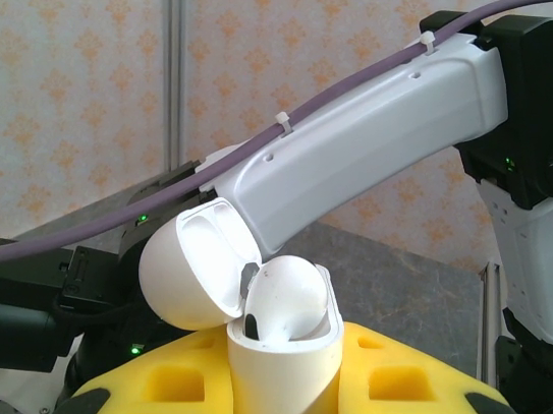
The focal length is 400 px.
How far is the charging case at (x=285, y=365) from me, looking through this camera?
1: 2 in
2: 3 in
2
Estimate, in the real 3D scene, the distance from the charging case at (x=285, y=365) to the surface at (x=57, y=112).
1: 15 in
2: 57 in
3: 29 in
3
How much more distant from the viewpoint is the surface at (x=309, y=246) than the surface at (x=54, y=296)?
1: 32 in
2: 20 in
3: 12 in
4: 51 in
2
